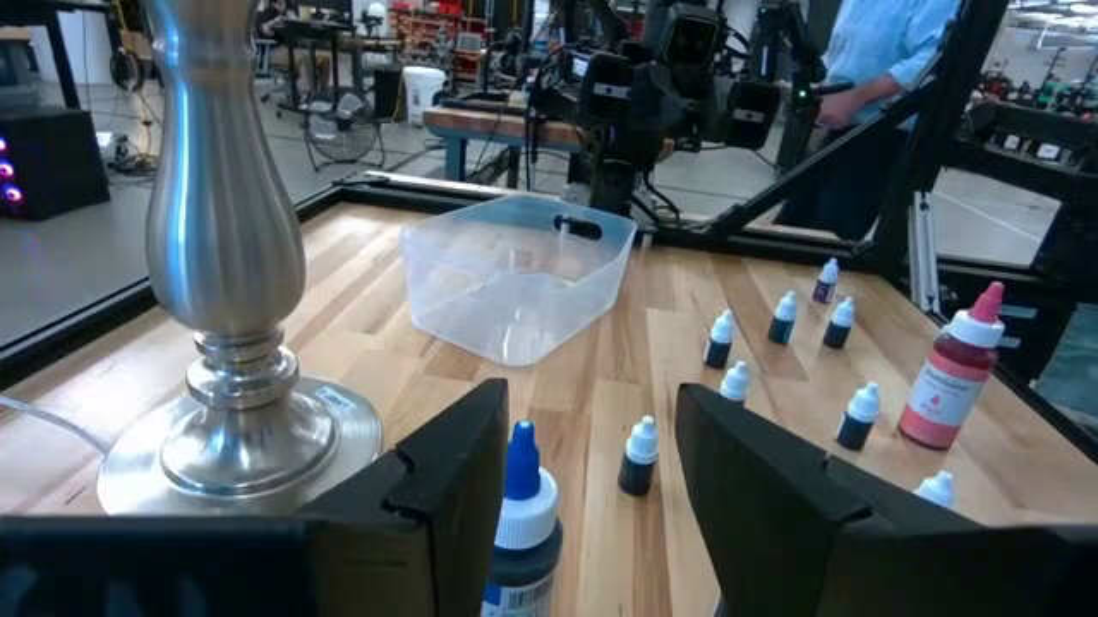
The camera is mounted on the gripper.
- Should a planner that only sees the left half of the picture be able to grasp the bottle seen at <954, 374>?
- No
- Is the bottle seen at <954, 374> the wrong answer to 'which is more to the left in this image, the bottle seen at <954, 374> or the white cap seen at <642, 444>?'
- Yes
